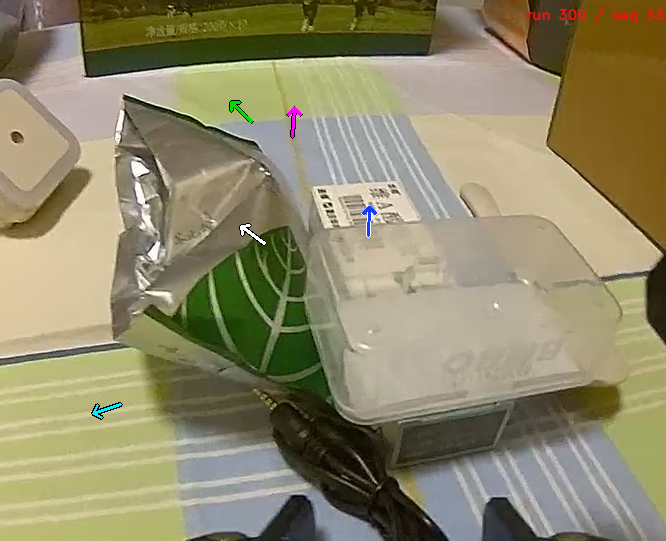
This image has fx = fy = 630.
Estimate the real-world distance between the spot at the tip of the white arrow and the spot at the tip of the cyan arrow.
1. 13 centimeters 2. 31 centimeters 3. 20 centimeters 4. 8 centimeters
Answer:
4. 8 centimeters
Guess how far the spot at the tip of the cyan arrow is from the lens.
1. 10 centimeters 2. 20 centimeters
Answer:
2. 20 centimeters
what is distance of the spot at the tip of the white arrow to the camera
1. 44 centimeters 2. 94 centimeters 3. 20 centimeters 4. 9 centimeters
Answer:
3. 20 centimeters
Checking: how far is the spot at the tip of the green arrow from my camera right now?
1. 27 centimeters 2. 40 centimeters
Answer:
2. 40 centimeters
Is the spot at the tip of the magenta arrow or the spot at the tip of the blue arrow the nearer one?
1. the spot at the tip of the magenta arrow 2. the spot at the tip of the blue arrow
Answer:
2. the spot at the tip of the blue arrow
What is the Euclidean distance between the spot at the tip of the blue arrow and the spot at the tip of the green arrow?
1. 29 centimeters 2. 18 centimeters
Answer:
2. 18 centimeters
